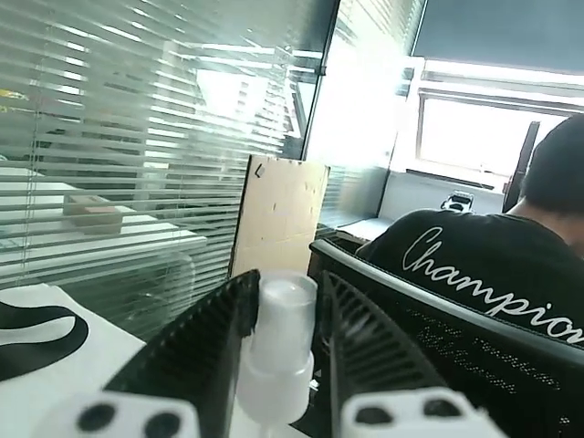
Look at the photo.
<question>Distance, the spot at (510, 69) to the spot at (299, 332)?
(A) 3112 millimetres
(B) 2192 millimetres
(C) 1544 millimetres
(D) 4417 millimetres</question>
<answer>(B)</answer>
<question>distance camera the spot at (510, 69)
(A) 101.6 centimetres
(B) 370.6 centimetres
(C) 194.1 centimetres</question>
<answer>(C)</answer>
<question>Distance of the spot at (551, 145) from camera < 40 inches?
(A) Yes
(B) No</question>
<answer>(A)</answer>
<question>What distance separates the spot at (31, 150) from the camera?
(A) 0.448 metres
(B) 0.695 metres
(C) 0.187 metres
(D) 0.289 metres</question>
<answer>(B)</answer>
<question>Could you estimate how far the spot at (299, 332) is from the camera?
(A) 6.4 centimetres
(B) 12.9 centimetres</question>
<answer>(B)</answer>
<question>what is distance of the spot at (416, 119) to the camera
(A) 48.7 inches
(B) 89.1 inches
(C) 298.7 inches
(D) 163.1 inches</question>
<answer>(B)</answer>
